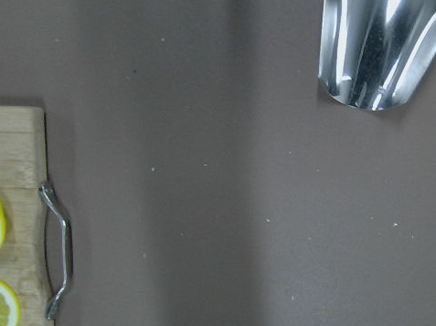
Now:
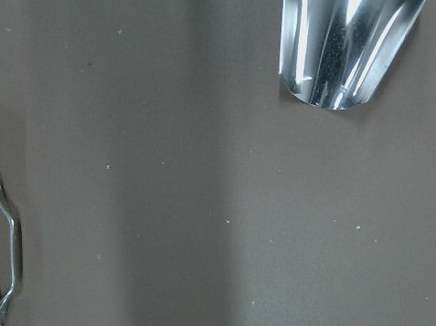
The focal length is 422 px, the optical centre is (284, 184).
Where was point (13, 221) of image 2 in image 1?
[64, 222]
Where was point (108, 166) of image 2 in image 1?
[153, 168]
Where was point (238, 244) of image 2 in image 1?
[278, 241]
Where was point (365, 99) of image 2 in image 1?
[403, 99]
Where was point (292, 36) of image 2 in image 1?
[331, 39]
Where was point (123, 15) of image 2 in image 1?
[166, 22]
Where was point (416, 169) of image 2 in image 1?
out of view
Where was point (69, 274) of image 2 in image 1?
[117, 271]
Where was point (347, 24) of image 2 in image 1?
[385, 26]
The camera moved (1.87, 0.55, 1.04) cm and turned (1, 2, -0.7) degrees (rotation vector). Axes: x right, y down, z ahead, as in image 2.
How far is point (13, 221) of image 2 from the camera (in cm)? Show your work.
Match in image 1: (64, 222)
Lens distortion: small
With the camera's turn undone = (64, 222) rotated by (-1, -2, 0.7) degrees = (44, 227)
Parallax in x = 44 - 13 = 31 px
Pixels from centre = 44 - 284 = -240 px
Depth = (focal length * move right - pixels from centre * move ahead) / parallax = (422 * 1.87 - (-240) * 1.04) / 31 = (789.14 - (-249.6)) / 31 = 1038.74 / 31 = 33.5 cm
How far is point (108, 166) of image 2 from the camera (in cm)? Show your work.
Match in image 1: (153, 168)
Lens distortion: small
With the camera's turn undone = (153, 168) rotated by (-1, -2, 0.7) degrees = (137, 174)
Parallax in x = 137 - 108 = 29 px
Pixels from centre = 137 - 284 = -147 px
Depth = (focal length * move right - pixels from centre * move ahead) / parallax = (422 * 1.87 - (-147) * 1.04) / 29 = (789.14 - (-152.88)) / 29 = 942.02 / 29 = 32.5 cm
